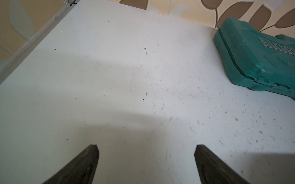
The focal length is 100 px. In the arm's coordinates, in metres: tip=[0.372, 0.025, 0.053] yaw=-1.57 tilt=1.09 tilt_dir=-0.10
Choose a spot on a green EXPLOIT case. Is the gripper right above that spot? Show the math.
Green EXPLOIT case: at (255, 63)
Going straight down, the gripper lands at: (140, 154)
Gap right in the picture ≈ 0.201 m
Gap up in the picture ≈ 0.133 m
Picture right, in the arm's axes = (cos(yaw), sin(yaw)) = (cos(-1.57), sin(-1.57)) = (0.001, -1.000)
Picture up, in the arm's axes = (-sin(yaw), cos(yaw)) = (1.000, 0.001)
Move = gap right × picture right + gap up × picture up = 0.201 × (0.001, -1.000) + 0.133 × (1.000, 0.001) = (0.133, -0.201) m
Target = tip + move = (0.372, 0.025) + (0.133, -0.201) = (0.505, -0.176) m
Distance to move = √(0.133² + (-0.201)²) = 0.241 m
Lined up (within 0.02 m)? 0.241 ≥ 0.02, so no
